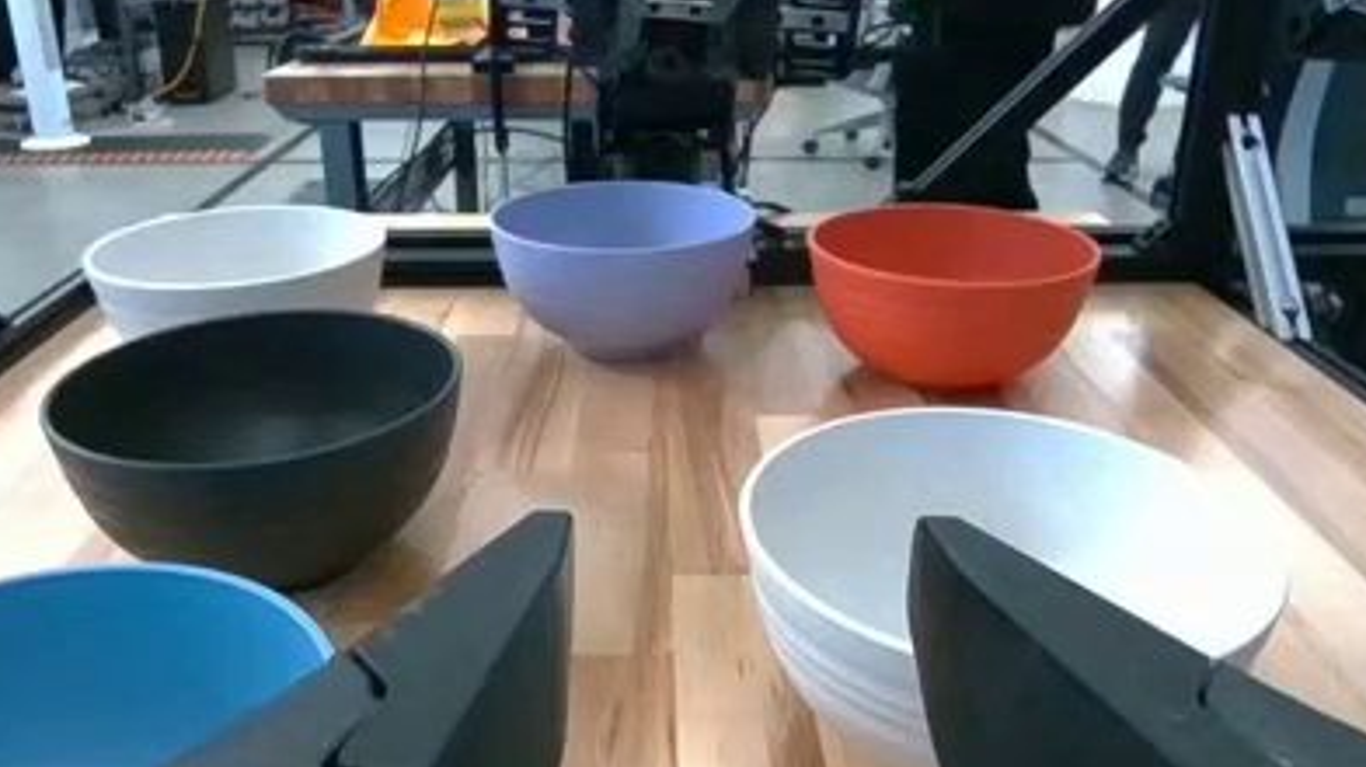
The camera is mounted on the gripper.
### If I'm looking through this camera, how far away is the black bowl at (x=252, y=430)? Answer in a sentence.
The photo places the black bowl at (x=252, y=430) at a depth of 46.8 cm.

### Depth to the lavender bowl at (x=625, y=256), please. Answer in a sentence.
The range from the camera to the lavender bowl at (x=625, y=256) is 56.0 cm.

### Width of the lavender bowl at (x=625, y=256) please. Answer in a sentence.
The real-world width of the lavender bowl at (x=625, y=256) is close to 12.5 cm.

